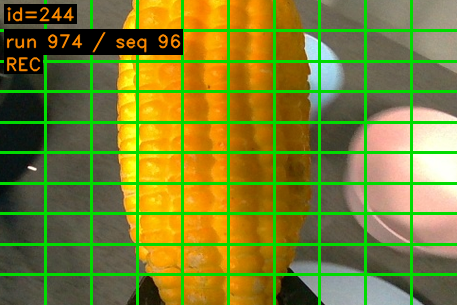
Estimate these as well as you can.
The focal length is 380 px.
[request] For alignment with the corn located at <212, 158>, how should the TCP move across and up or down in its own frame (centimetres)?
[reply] 0.2 left; 3.5 up
